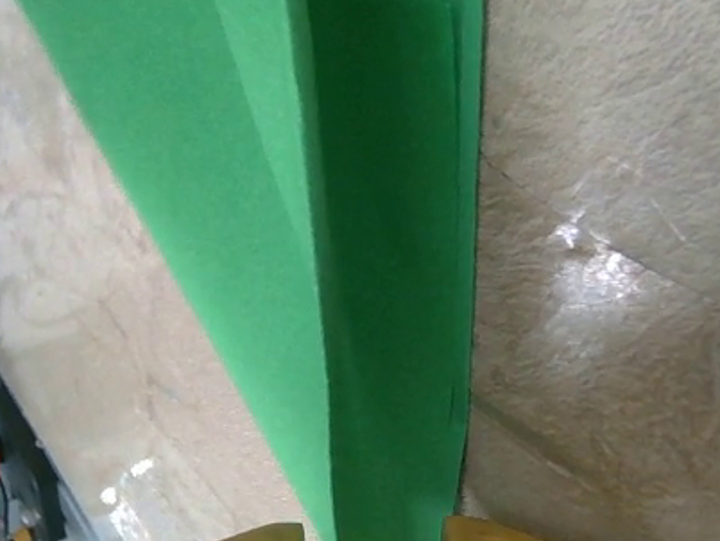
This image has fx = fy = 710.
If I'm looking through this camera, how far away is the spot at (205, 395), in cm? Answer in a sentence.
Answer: The range from the camera to the spot at (205, 395) is 16.3 cm.
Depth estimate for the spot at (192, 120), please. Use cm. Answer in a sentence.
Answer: The spot at (192, 120) has a depth from the camera of 11.8 cm.
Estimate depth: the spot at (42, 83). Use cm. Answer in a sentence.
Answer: The spot at (42, 83) lies at roughly 19.4 cm from the camera.
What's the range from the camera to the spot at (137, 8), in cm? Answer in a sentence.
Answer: In this image, the depth of the spot at (137, 8) is roughly 11.6 cm.
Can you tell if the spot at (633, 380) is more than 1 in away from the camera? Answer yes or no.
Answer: Yes.
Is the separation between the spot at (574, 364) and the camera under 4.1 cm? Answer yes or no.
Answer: No.
